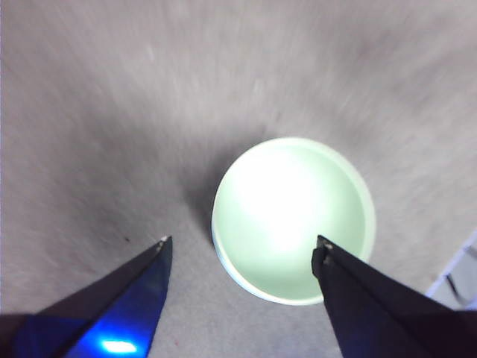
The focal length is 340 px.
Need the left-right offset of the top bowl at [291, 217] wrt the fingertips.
0.051 metres to the right
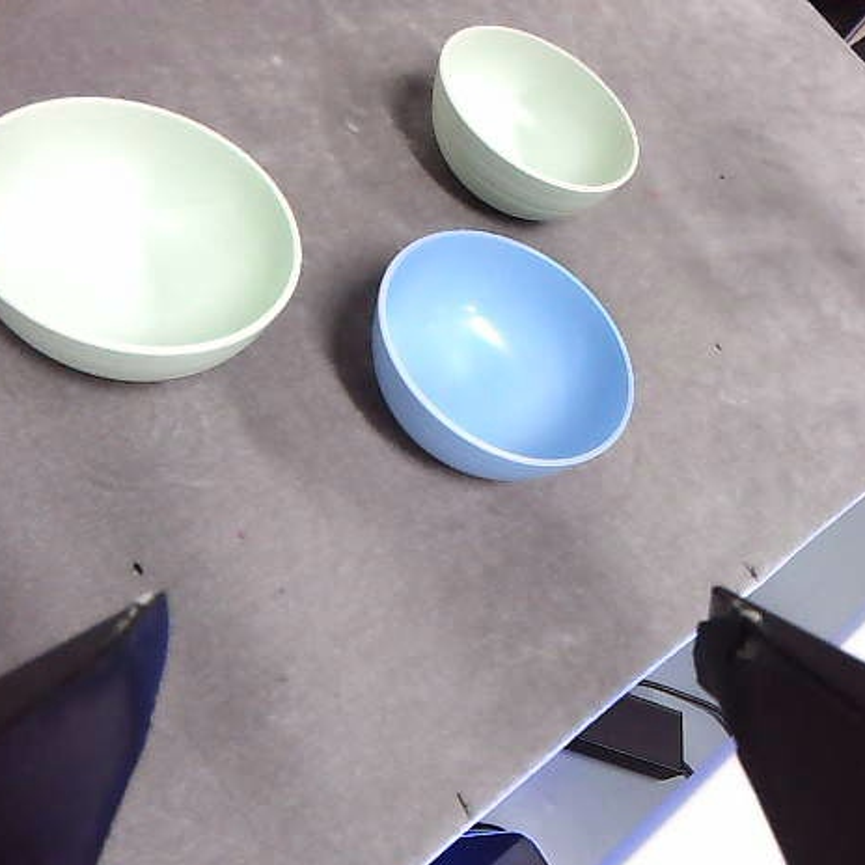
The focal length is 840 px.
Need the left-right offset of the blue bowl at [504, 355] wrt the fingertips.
0.037 metres to the right
